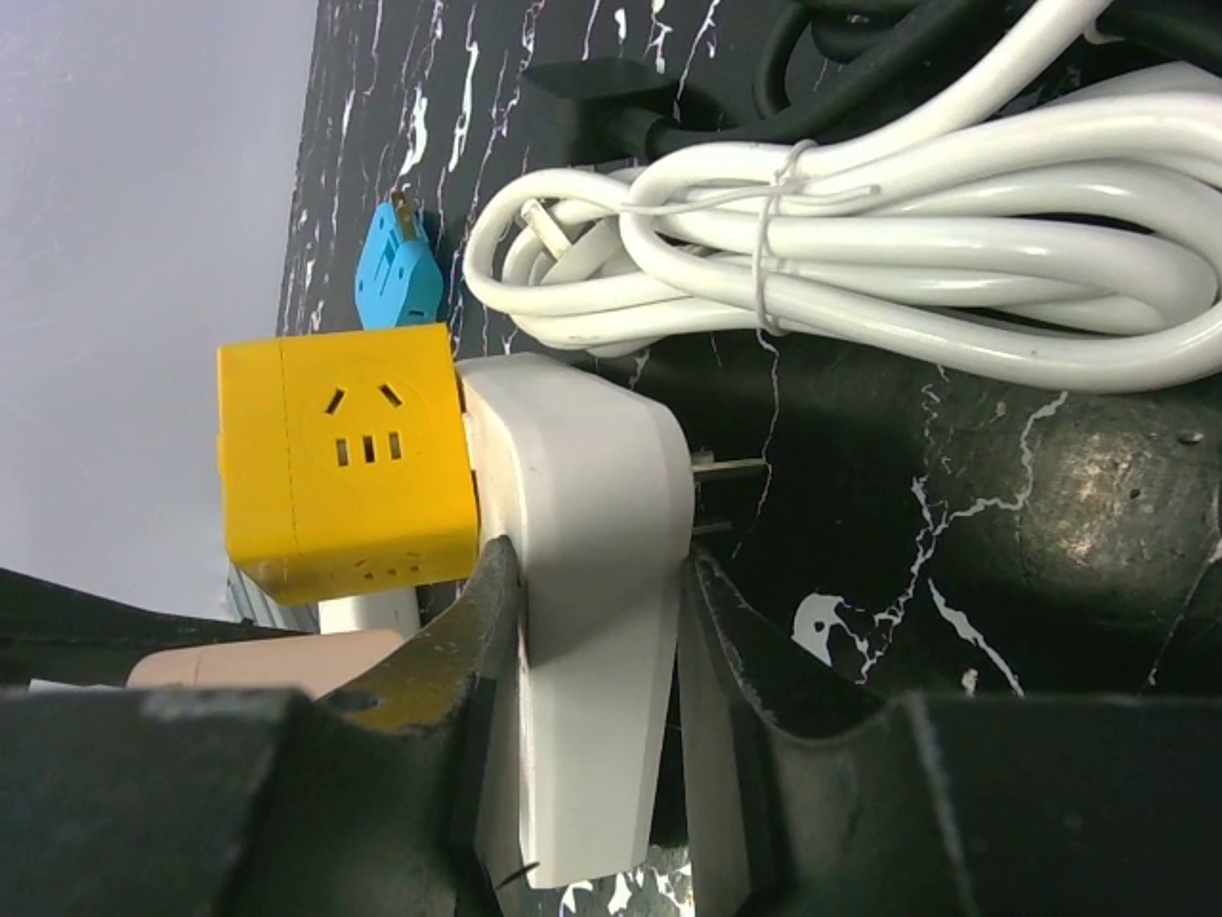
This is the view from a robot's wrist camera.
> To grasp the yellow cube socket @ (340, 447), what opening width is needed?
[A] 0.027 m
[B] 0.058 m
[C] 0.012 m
B
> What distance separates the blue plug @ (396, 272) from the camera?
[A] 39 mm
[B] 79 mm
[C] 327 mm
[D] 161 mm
C
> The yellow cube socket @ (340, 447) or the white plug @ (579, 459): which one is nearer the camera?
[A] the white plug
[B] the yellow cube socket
A
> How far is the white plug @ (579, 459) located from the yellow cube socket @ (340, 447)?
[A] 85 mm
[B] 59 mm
A
